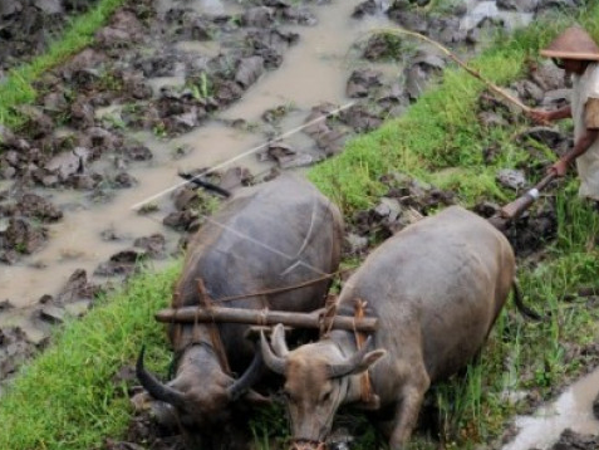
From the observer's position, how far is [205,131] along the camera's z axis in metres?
22.7

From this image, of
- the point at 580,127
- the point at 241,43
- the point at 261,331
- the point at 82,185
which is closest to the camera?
the point at 261,331

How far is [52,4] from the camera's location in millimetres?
26340

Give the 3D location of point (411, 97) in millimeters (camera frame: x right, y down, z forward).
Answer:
(885, -1009, 23266)

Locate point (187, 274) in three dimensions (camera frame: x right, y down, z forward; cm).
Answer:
(-61, 27, 1610)

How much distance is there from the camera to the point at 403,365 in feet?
48.5

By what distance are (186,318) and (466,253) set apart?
1.55m

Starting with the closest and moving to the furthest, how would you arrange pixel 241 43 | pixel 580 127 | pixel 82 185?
1. pixel 580 127
2. pixel 82 185
3. pixel 241 43

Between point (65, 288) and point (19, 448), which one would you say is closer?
point (19, 448)

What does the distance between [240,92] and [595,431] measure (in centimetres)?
879

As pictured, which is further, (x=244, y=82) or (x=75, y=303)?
(x=244, y=82)

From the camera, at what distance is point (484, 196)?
19.6 meters

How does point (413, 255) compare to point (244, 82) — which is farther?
point (244, 82)

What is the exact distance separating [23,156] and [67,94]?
1476 millimetres

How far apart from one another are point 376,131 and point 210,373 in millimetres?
7304

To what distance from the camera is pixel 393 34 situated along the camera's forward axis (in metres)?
25.0

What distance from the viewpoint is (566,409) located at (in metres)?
15.9

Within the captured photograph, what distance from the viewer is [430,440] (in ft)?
51.0

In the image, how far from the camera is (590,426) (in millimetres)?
15564

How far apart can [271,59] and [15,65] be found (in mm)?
2154

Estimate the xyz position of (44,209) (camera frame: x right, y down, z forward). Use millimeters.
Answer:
(-1809, -111, 20812)

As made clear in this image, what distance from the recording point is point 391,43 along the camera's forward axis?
24949mm

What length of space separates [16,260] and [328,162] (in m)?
2.49
